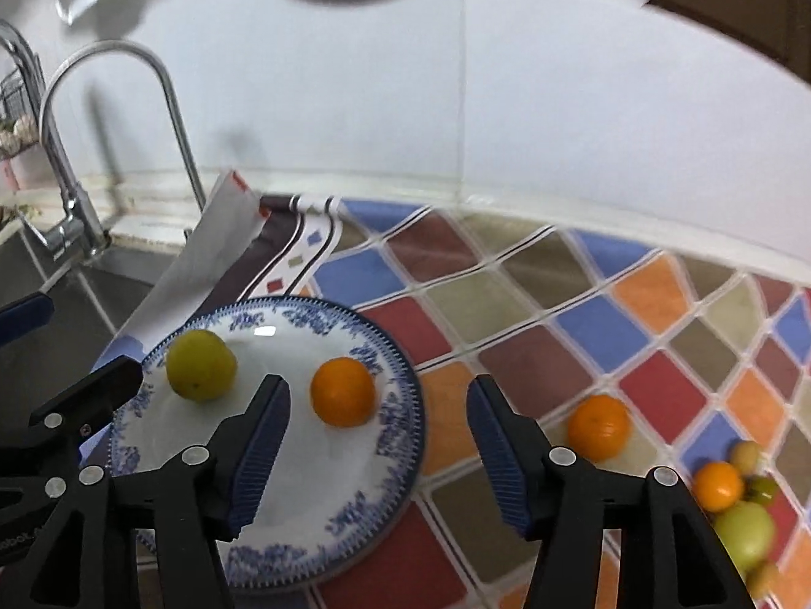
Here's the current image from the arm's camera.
Q: Need depth of the blue-and-white plate from the camera. [centimeters] Reply in plain English.
A: I'd say 19.9 centimeters.
Q: Of the orange and the folded white sheet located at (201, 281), which is a longer way from the camera? Reply in plain English.
A: The more distant is the folded white sheet.
Q: How wide is the orange, for grasping purposes in centimeters? Reply in plain English.
A: Roughly 4.1 centimeters.
